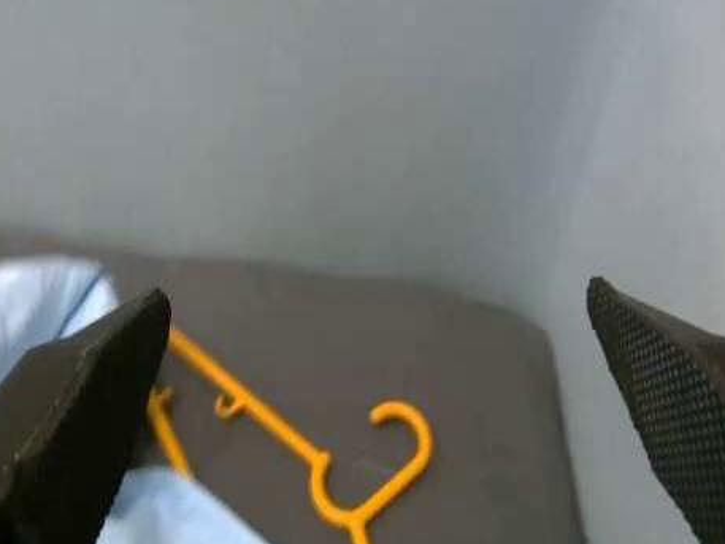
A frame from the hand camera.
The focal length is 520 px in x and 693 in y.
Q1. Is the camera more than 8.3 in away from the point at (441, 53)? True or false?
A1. True.

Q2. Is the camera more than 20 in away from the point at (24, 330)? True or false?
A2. False.

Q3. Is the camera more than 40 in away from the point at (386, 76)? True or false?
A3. False.

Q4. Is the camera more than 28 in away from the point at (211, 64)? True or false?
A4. False.

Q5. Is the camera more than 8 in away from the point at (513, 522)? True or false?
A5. True.

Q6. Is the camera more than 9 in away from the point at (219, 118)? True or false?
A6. True.

